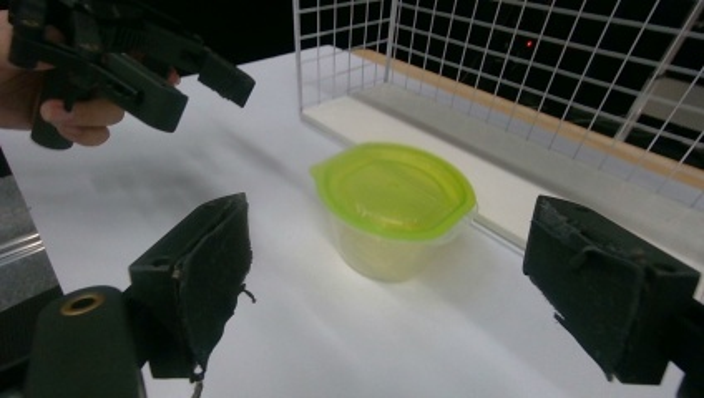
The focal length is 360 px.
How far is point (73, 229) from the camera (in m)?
0.284
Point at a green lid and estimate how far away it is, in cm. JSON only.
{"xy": [399, 194], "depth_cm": 25.1}
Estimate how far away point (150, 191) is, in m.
0.324
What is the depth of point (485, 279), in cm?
26.7
